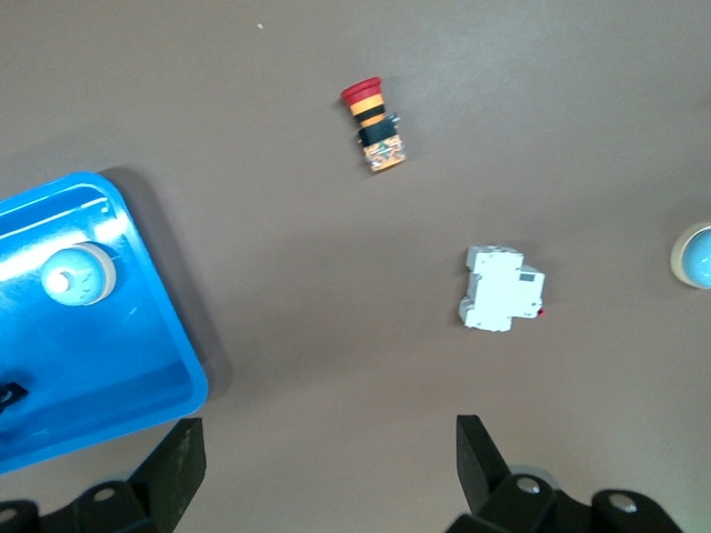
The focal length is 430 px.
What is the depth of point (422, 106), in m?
0.40
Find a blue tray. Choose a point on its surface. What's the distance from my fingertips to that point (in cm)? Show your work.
Where the fingertips would meet: at (329, 424), depth ≈ 16.4 cm
Blue tray: at (109, 369), depth ≈ 46.9 cm
Forward = object depth - fingertip depth = 46.9 - 16.4 = 30.5 cm
Right of the fingertips ≈ -26.3 cm
Down from the fingertips ≈ 5.1 cm
Straight-line distance = sqrt(forward^2 + right^2 + down^2) = sqrt(30.5^2 + (-26.3)^2 + 5.1^2) = 40.6 cm
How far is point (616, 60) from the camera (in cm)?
38.7
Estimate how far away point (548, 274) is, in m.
0.44
